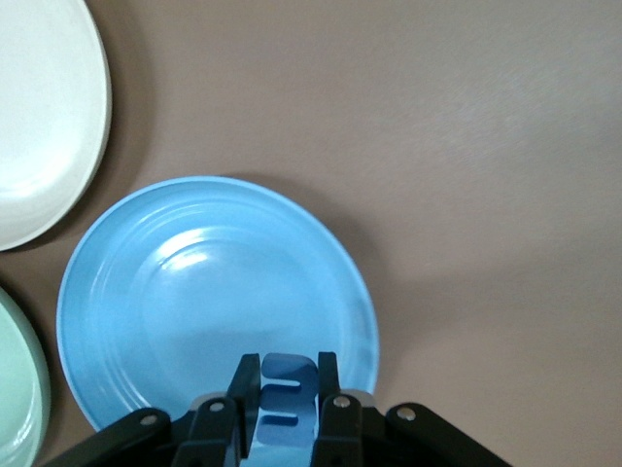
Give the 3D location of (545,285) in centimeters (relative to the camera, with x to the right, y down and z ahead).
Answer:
(13.9, 3.0, 22.2)

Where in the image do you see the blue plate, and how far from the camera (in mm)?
(194,291), 239 mm

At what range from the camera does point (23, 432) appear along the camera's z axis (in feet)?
0.899

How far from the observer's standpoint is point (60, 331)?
23.5 cm

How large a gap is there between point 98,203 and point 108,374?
0.113 metres

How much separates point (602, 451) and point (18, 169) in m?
0.416

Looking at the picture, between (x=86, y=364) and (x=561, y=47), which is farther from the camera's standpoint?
(x=86, y=364)

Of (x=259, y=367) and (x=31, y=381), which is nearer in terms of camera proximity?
(x=259, y=367)

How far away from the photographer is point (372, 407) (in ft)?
0.411

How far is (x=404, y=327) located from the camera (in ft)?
0.775

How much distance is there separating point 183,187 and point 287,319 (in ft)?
0.331

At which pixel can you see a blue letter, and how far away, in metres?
(289, 377), 0.144 metres

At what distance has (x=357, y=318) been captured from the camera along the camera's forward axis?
217 mm

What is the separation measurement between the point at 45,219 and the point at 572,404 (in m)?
0.350

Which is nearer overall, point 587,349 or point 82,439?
point 587,349

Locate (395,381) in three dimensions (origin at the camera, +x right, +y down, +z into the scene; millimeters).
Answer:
(53, 95, 242)

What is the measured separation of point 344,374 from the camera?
225 millimetres

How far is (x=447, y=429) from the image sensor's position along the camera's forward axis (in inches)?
4.01

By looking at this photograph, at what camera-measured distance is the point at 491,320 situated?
22.9 centimetres
